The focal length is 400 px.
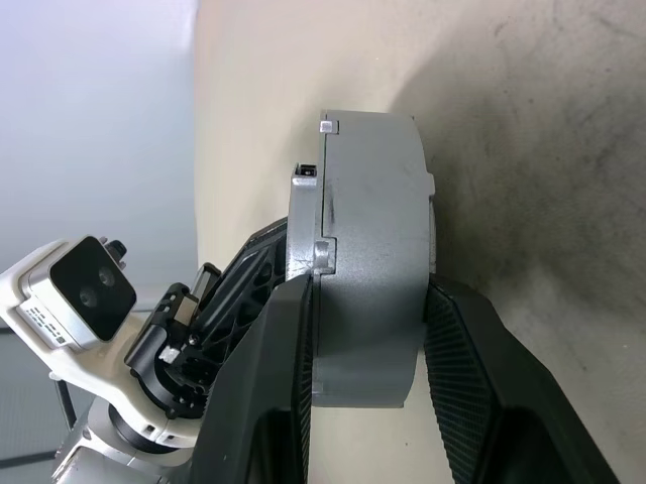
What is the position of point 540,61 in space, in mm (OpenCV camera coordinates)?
(59, -48, 105)

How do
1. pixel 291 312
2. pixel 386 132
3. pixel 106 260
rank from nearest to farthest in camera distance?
pixel 291 312 < pixel 386 132 < pixel 106 260

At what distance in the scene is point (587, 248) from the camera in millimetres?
95

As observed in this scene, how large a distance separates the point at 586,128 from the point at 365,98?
111 mm

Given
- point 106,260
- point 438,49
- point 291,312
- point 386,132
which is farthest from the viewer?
point 106,260

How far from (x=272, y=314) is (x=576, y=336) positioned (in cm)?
7.8

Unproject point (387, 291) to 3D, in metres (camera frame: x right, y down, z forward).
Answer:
(0.015, 0.011, 0.087)

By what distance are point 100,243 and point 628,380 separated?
0.21m

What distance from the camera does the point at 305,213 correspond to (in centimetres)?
9.8

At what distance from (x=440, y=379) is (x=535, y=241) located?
0.05 metres

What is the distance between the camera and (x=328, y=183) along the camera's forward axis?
0.303ft

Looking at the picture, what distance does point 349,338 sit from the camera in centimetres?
9.0

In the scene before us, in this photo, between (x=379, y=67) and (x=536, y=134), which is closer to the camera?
(x=536, y=134)

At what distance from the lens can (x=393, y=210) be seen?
0.09 meters

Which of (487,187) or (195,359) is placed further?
(195,359)

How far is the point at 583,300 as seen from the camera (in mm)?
97

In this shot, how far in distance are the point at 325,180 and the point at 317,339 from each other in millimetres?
36

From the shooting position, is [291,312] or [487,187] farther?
[487,187]

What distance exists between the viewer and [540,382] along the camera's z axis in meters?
0.06

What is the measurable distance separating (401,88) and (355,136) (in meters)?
0.07

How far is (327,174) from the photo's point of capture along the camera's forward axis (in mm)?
93

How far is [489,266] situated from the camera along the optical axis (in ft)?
0.40

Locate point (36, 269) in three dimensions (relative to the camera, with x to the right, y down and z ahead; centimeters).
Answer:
(-11.4, 1.2, 16.0)
